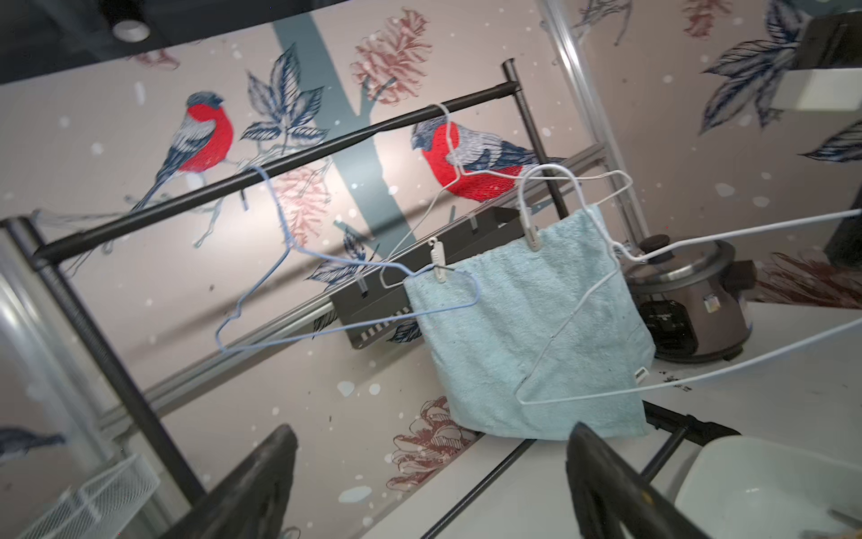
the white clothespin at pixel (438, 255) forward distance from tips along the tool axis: 13.9 inches
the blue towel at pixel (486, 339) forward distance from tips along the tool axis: 12.6 inches
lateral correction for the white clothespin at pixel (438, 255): right
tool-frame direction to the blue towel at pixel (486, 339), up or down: down
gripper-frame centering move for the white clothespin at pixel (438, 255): 0.6 inches to the right / 4.3 inches down
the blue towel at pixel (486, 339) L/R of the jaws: right
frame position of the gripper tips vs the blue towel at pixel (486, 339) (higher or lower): lower
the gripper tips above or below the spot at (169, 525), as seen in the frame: above
